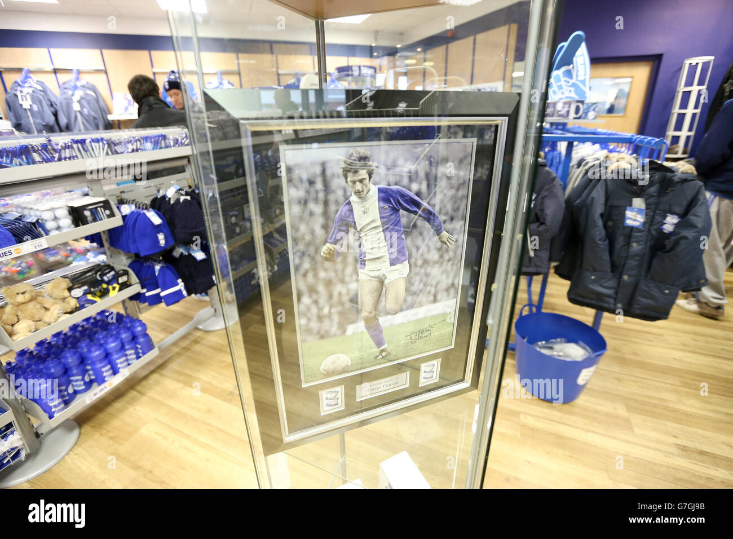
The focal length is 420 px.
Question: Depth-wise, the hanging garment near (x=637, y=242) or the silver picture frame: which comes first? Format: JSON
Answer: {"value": "silver picture frame"}

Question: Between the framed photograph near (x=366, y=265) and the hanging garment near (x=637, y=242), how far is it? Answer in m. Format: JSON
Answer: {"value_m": 1.559}

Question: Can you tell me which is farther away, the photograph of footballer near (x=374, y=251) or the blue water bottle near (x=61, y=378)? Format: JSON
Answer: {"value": "blue water bottle"}

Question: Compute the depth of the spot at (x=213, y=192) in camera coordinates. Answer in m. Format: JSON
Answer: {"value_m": 0.621}

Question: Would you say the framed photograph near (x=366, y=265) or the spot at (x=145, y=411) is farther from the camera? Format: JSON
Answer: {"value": "spot at (x=145, y=411)"}

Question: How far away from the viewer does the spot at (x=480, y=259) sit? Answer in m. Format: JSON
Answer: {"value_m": 0.756}

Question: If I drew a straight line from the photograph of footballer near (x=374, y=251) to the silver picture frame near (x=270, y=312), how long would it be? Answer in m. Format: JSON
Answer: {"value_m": 0.206}

